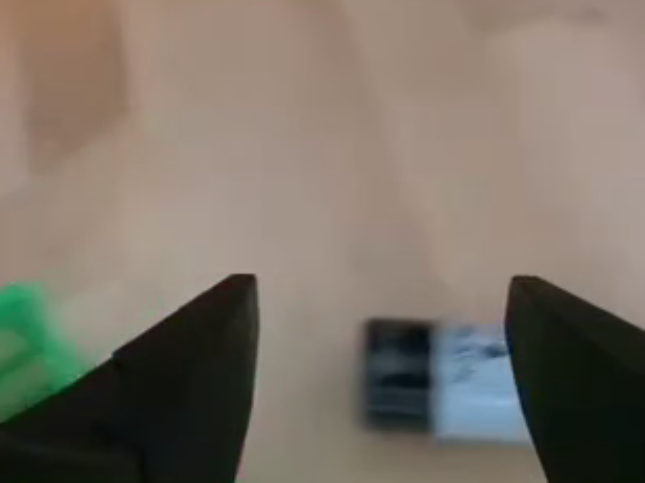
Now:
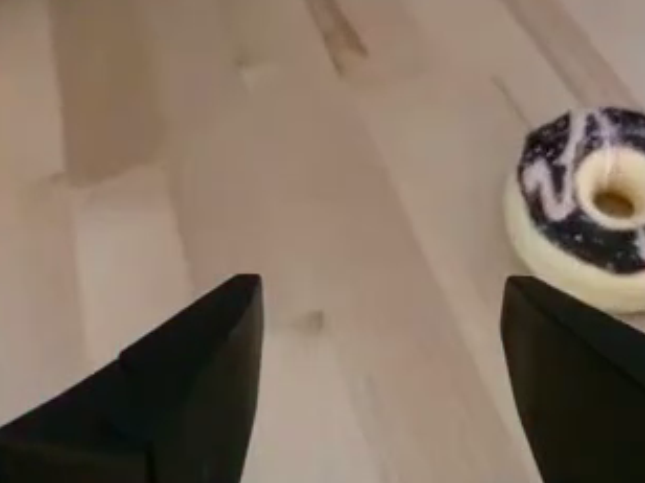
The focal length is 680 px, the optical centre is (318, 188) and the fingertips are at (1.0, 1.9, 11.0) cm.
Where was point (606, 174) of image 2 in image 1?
out of view
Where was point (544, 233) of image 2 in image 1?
out of view
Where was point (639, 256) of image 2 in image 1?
out of view
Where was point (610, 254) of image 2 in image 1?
out of view
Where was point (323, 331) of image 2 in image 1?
[596, 21]
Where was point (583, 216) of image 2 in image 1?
out of view
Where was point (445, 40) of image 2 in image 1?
out of view
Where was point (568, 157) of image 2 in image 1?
out of view
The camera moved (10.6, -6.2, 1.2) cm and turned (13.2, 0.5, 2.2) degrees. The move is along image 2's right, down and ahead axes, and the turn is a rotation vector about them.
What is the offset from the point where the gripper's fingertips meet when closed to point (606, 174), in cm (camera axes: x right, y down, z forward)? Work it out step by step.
In image 1: out of view, so can't triangulate
Depth ≈ 25.5 cm
Right of the camera = (x − centre x) × depth ÷ focal length = (606 − 318) × 25.5 ÷ 680 = 10.8 cm
Down from the camera = (y − centre y) × depth ÷ focal length = (174 − 188) × 25.5 ÷ 680 = -0.5 cm
Offset = (right, down, depth) − fingertips = (10.8, -0.5, 25.5) − (1.0, 1.9, 11.0) = (9.8, -2.4, 14.5) cm
Between the fingers? no
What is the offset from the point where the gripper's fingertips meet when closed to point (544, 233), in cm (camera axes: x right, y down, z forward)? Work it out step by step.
In image 1: out of view, so can't triangulate
Depth ≈ 24.5 cm
Right of the camera = (x − centre x) × depth ÷ focal length = (544 − 318) × 24.5 ÷ 680 = 8.1 cm
Down from the camera = (y − centre y) × depth ÷ focal length = (233 − 188) × 24.5 ÷ 680 = 1.6 cm
Offset = (right, down, depth) − fingertips = (8.1, 1.6, 24.5) − (1.0, 1.9, 11.0) = (7.1, -0.3, 13.5) cm
Between the fingers? no
